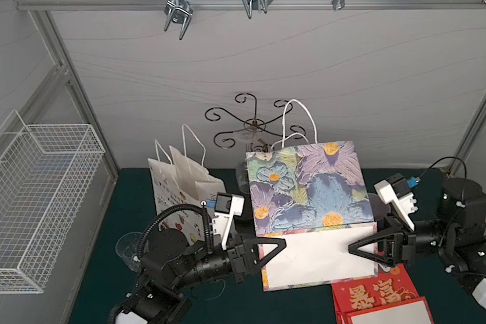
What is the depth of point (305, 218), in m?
0.626
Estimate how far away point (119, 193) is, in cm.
119.8
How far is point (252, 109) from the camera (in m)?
0.936
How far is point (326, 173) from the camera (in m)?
0.657
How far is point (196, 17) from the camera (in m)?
0.877
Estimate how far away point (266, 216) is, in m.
0.625
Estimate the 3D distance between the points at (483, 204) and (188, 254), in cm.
44.9
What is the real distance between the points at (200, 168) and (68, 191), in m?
0.300
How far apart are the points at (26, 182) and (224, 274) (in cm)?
51.2
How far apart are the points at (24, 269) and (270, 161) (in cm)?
43.8
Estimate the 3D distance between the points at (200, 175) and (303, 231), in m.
0.384
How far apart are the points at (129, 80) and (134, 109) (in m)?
0.094
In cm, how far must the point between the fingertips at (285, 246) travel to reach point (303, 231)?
4.2
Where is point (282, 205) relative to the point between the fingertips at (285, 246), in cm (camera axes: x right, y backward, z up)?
-0.5, -0.3, 7.2
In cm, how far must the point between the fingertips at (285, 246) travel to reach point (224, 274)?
11.7
